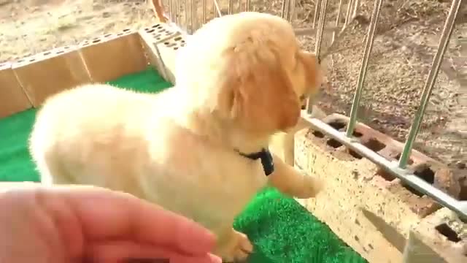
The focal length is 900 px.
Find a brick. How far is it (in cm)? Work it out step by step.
Pixel: (50, 72)
Edge pixels: (18, 81), (84, 63)
Apparent span = √((84 − 18)² + (81 − 63)²) = 68 px
True span ≈ 19.0 cm
Depth = focal length × true span / apparent span = 900 × 19.0 / 68 = 251.5 cm
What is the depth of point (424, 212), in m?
1.755
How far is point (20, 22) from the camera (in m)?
2.876
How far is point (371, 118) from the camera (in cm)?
212.4
